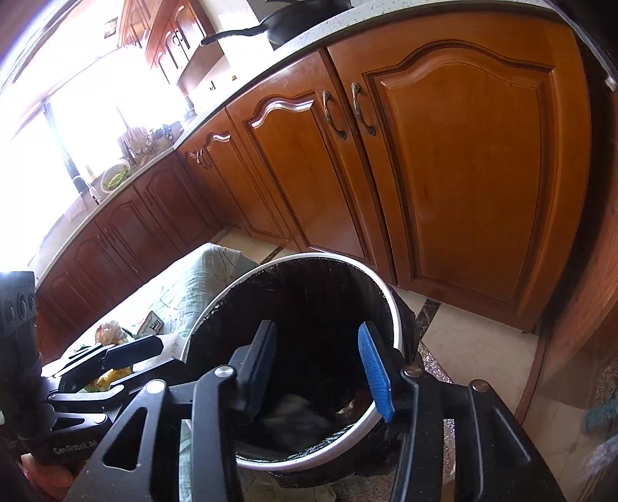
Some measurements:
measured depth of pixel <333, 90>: 36.1 cm
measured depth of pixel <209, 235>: 154.5 cm
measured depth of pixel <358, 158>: 45.6 cm
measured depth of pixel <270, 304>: 25.9 cm
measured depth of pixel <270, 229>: 104.7 cm
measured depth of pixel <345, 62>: 30.3 cm
